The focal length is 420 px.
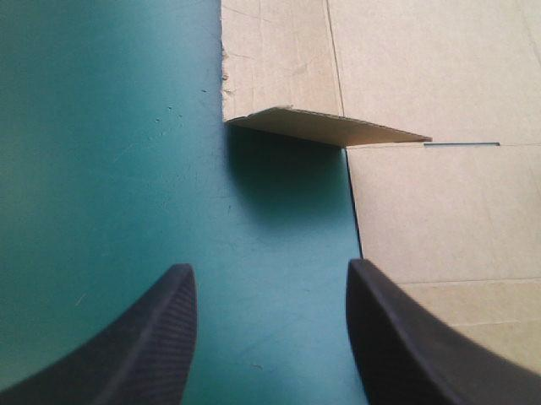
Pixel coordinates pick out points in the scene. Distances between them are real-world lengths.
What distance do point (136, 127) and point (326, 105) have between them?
137 millimetres

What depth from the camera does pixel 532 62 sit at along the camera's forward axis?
1.125 ft

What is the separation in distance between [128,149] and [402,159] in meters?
0.193

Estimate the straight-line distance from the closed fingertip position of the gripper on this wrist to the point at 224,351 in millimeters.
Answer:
140

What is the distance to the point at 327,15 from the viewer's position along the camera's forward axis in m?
0.347

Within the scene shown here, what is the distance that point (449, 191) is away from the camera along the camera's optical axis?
292 millimetres

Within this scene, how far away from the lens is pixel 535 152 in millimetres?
309

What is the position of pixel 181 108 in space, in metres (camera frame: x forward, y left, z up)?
(0.305, 0.062, 0.054)

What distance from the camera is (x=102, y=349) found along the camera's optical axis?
76 mm

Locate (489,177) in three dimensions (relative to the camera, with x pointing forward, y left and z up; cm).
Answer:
(29.8, -15.7, 0.3)

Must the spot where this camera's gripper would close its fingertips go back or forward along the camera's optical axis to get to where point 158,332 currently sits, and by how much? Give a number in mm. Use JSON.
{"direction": "back", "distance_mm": 35}

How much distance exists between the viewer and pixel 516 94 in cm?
32.9

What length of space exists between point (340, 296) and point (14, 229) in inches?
8.07

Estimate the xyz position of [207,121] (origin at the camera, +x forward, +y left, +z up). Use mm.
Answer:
(302, 43, 43)

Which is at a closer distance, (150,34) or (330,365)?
(330,365)

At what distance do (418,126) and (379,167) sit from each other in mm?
48

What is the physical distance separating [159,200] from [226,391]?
0.400 ft

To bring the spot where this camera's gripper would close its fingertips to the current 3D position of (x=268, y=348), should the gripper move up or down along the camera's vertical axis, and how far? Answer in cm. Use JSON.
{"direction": "down", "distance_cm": 6.5}

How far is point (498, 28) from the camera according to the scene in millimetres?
355

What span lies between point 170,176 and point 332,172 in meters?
0.112

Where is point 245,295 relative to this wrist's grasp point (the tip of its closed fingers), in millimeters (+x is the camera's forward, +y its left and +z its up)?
(134, 15, -38)

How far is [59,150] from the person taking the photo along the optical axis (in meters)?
0.285

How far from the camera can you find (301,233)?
27.2cm
